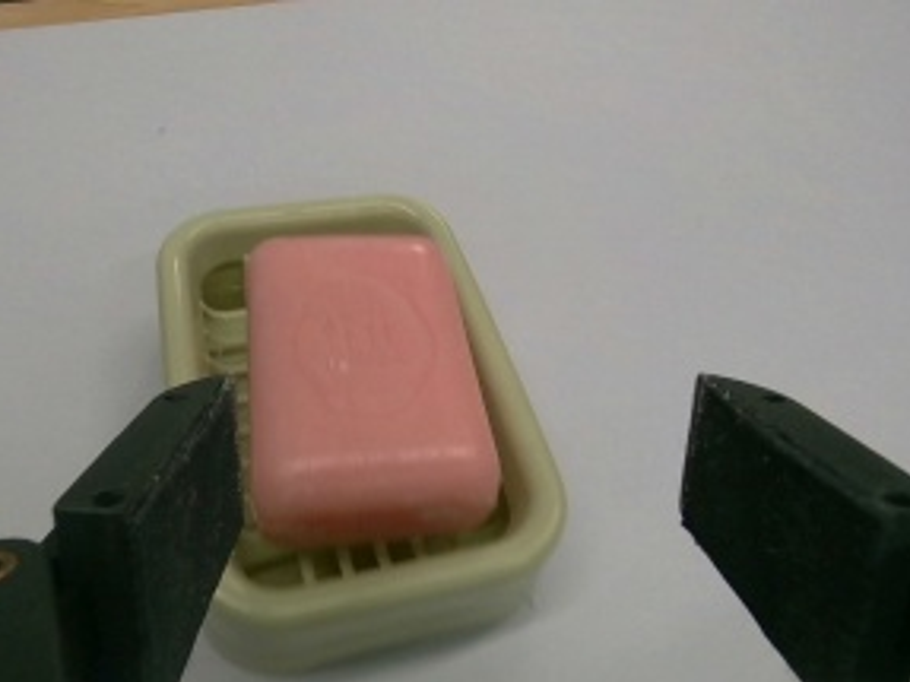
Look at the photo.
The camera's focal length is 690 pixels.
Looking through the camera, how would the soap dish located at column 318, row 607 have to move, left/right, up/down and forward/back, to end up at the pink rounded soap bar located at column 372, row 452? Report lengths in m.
right: 0.011 m, up: 0.031 m, forward: 0.006 m
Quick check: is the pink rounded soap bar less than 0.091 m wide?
yes
